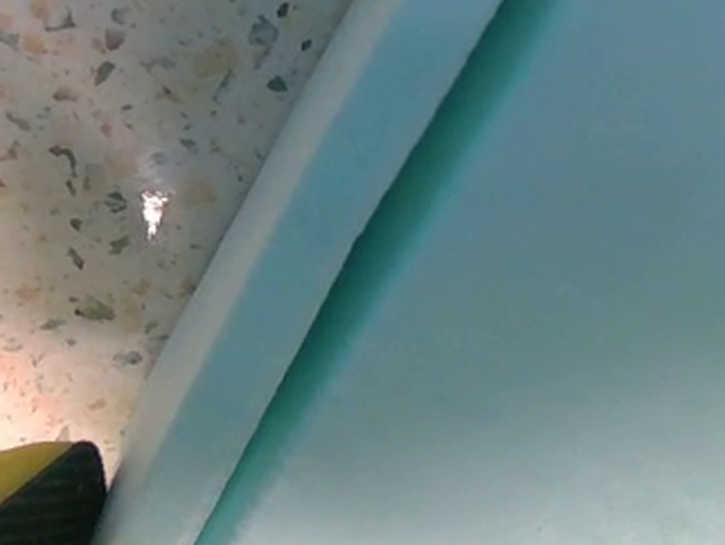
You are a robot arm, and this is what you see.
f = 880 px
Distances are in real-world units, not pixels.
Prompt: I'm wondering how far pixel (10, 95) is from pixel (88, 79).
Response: 0.3 inches

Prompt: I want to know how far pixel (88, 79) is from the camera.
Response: 3.9 inches

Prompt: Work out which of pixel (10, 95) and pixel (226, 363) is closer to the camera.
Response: Pixel (226, 363)

